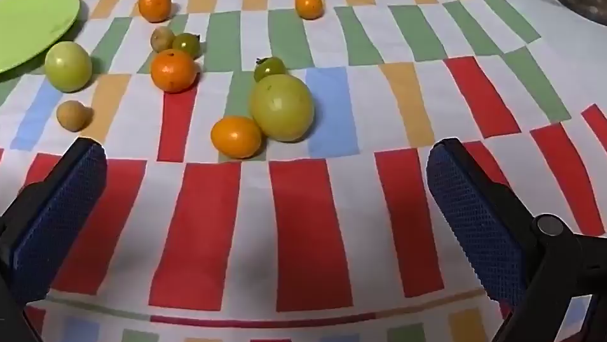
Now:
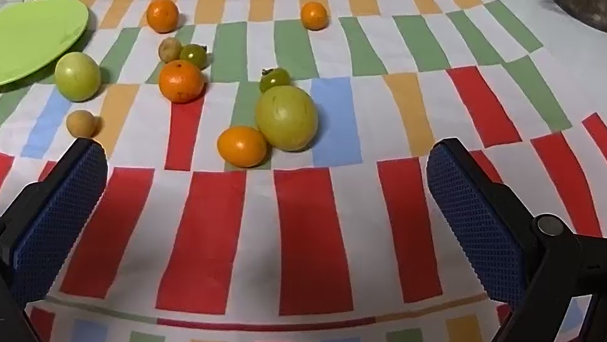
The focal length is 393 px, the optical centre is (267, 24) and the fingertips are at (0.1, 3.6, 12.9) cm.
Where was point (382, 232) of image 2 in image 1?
[381, 225]
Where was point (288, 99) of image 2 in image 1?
[284, 89]
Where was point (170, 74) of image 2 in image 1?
[163, 63]
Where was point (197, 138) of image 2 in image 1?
[191, 129]
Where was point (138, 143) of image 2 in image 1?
[129, 134]
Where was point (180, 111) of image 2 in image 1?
[172, 101]
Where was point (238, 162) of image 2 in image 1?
[232, 153]
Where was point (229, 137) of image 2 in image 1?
[223, 128]
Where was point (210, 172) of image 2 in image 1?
[204, 164]
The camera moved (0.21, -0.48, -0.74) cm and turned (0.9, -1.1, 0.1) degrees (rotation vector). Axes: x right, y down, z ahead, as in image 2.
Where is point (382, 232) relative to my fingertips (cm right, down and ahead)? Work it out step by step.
In image 1: (381, 225)
Lens distortion: too large to triangulate
Depth ≈ 23.0 cm
Right of the camera ≈ 7.8 cm
Down from the camera ≈ 14.0 cm
From the fingertips = (right, down, depth) − fingertips = (7.8, 14.0, 23.0) − (0.1, 3.6, 12.9) = (7.7, 10.4, 10.1) cm
Between the fingers? no
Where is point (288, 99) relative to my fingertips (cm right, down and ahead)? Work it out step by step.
In image 1: (284, 89)
Lens distortion: small
Corrected for the turn = (284, 89) rotated by (-0.9, 1.1, -0.1) degrees = (292, 95)
Disparity in x = 292 − 288 = 4 px, too small to triangulate
Depth ≈ 29.2 cm
Right of the camera = (x − centre x) × depth / focal length = (288 − 267) × 29.2 / 393 = 1.6 cm
Down from the camera = (y − centre y) × depth / focal length = (99 − 24) × 29.2 / 393 = 5.6 cm
From the fingertips = (right, down, depth) − fingertips = (1.6, 5.6, 29.2) − (0.1, 3.6, 12.9) = (1.5, 2.0, 16.3) cm
Between the fingers? no
